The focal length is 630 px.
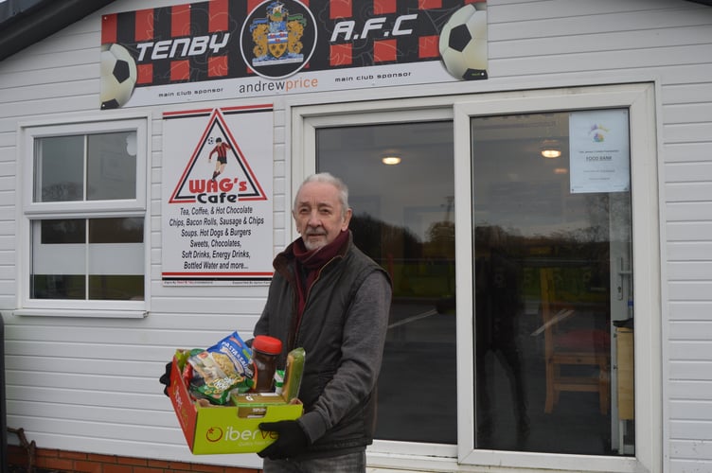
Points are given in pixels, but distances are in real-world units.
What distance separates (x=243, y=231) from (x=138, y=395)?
58.3 inches

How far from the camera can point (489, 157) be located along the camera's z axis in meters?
4.23

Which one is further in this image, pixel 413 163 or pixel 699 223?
pixel 413 163

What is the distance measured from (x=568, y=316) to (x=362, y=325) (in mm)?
2265

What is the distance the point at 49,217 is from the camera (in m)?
5.06

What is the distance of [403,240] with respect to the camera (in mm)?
4660

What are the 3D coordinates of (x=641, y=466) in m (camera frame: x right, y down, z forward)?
(1.72, 1.39, 3.81)

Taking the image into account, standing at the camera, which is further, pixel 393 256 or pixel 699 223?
pixel 393 256

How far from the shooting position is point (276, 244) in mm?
4426

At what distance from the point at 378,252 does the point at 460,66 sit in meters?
1.42

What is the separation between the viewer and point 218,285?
4.54 m

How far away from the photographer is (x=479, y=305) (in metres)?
4.18

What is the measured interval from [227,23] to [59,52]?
4.86 feet

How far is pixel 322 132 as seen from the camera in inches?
181

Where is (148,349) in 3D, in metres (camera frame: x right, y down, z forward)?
(-1.54, 0.84, 4.68)

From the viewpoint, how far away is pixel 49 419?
16.2 ft

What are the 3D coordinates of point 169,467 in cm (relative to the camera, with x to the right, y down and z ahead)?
(-135, 168, 459)

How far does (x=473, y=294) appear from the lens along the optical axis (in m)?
4.15

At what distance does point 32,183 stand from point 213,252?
5.81ft

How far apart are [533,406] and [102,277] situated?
11.0ft
